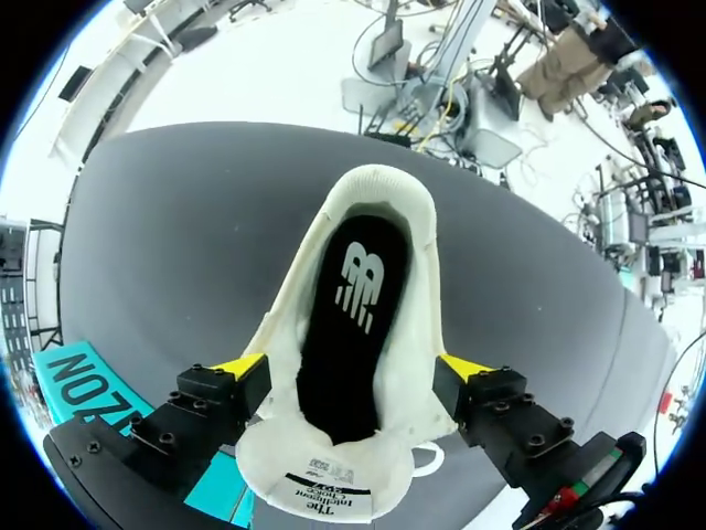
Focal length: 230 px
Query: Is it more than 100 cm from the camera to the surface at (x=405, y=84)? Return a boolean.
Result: false
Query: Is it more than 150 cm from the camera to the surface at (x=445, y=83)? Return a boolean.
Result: false
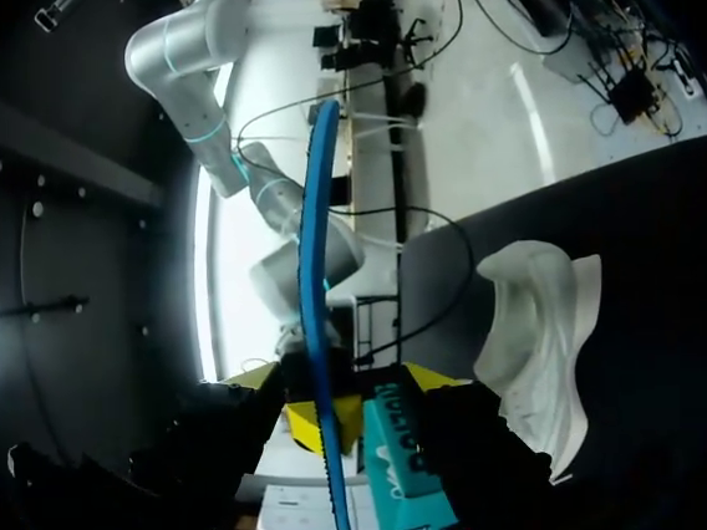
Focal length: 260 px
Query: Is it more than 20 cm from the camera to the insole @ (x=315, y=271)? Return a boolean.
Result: false
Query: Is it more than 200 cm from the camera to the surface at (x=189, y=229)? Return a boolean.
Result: true
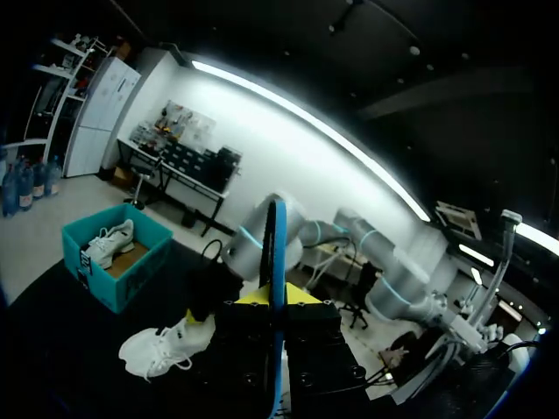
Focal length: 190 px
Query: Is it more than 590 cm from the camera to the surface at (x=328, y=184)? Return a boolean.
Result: false
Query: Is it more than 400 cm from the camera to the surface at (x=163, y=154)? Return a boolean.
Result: false
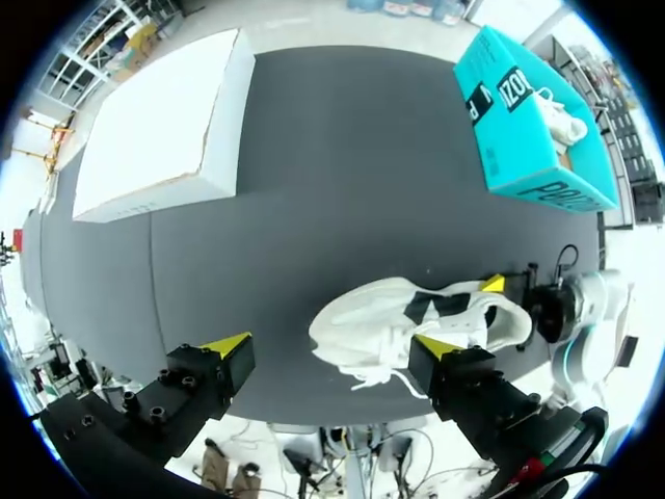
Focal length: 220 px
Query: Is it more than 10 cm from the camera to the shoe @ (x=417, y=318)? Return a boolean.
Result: true
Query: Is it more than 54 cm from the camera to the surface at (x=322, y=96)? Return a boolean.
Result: false
